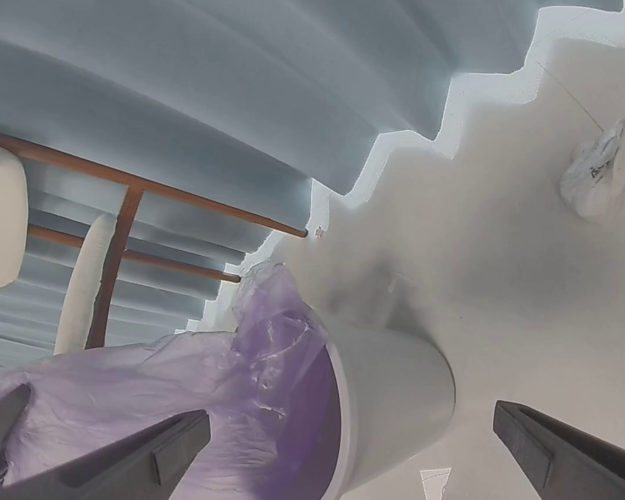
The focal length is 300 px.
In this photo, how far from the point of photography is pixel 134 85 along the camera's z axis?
0.367 meters

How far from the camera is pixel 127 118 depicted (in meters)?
0.480

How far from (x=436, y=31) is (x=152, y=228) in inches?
28.65

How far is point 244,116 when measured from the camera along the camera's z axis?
0.457 metres

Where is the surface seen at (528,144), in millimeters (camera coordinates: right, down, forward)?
(309, -161, 361)

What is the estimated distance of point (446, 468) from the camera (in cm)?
32.8

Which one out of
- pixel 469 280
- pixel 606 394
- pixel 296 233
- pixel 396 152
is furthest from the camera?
pixel 296 233

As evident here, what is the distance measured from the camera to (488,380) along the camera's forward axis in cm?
32.7

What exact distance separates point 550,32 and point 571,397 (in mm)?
569

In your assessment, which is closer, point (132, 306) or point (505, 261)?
point (505, 261)

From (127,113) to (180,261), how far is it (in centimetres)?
46.3

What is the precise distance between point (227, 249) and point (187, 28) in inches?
22.56

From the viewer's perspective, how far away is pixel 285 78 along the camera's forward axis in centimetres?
46.4

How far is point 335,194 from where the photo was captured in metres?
0.692

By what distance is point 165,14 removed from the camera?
34.6cm

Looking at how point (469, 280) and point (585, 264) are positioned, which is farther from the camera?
point (469, 280)

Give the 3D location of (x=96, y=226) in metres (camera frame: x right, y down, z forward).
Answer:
(-0.357, -0.041, 0.452)

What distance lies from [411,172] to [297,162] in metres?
0.208

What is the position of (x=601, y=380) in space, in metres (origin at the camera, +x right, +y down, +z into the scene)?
(0.313, 0.141, 0.220)

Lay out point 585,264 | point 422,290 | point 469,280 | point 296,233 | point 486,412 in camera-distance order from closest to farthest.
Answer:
1. point 585,264
2. point 486,412
3. point 469,280
4. point 422,290
5. point 296,233

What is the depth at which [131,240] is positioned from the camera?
0.747 meters

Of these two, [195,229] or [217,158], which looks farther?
[195,229]

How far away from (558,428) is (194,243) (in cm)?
84.2
